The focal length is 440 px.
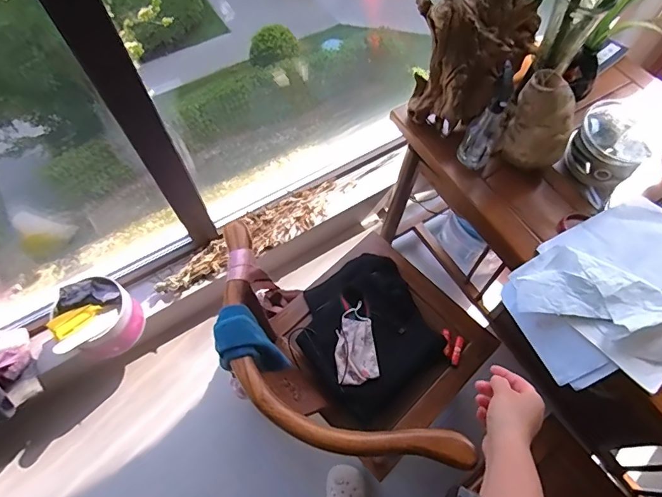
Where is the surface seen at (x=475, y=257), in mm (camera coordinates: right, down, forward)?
(475, 29, 1417)

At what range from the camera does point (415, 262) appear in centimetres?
166.3

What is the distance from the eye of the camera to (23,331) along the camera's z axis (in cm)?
130.0

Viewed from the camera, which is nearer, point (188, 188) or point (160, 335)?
point (188, 188)

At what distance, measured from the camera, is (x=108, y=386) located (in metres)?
1.435

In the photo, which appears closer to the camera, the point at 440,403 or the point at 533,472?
the point at 533,472

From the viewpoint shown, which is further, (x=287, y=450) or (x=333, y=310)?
(x=287, y=450)

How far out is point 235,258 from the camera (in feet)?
2.549

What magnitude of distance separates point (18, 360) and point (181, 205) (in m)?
0.594

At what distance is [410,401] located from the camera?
3.316 feet

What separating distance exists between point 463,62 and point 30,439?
160.0 cm

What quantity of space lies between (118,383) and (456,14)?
4.661 ft

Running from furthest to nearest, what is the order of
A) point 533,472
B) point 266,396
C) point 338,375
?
point 338,375 > point 266,396 > point 533,472

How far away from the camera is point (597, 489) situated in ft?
3.909

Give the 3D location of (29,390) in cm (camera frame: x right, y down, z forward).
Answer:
(-82.0, 38.7, 122.2)

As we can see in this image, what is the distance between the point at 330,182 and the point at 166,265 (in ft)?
2.040

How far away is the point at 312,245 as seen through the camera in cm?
162.5

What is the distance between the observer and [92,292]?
1.260m

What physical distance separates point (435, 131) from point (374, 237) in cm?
32.6

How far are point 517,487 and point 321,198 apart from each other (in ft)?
4.003

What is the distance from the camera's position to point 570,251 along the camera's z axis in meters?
0.819

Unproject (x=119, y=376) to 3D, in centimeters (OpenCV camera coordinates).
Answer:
(-68.7, 41.7, 144.8)

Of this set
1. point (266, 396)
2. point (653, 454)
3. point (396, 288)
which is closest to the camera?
point (266, 396)
